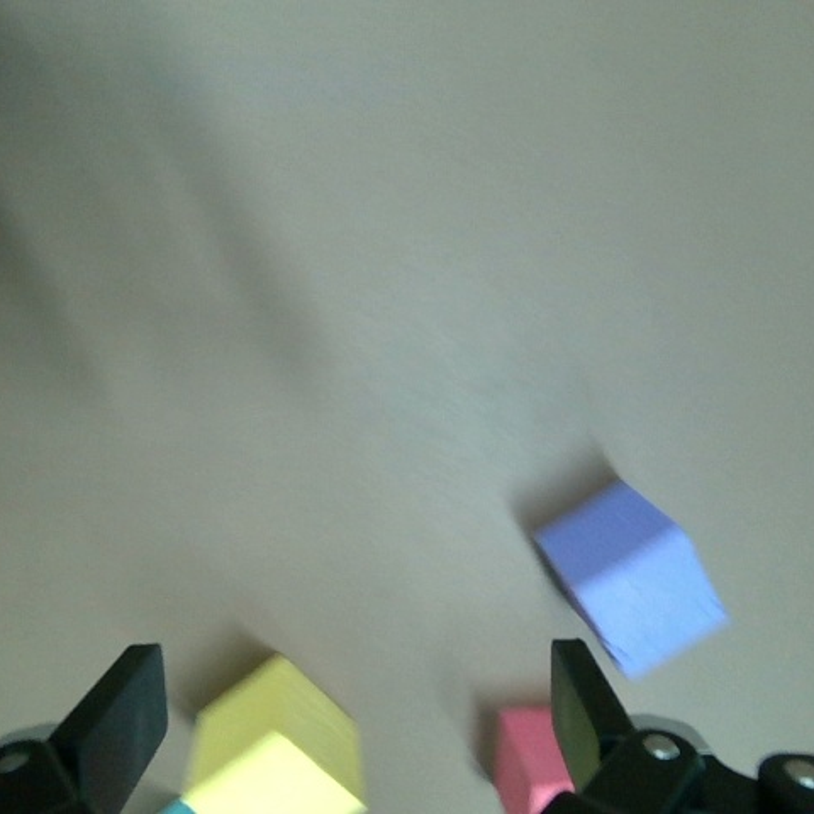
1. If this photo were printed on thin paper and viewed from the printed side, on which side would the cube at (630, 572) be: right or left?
right
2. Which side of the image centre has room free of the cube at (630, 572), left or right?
left
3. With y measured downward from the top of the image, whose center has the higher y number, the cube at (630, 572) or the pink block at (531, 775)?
the pink block
